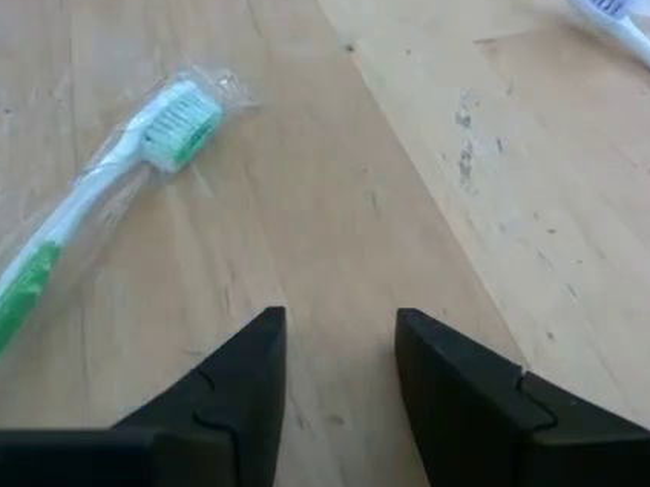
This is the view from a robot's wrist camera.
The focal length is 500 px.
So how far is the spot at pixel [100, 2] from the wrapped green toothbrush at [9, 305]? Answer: approx. 12.8 centimeters
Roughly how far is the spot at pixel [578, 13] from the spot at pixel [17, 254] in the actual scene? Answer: approx. 20.9 centimeters
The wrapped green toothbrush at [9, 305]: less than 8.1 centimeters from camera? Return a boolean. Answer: false
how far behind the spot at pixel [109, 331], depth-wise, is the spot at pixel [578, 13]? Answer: approx. 8.5 centimeters
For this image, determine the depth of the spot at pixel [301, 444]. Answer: approx. 10.0 centimeters
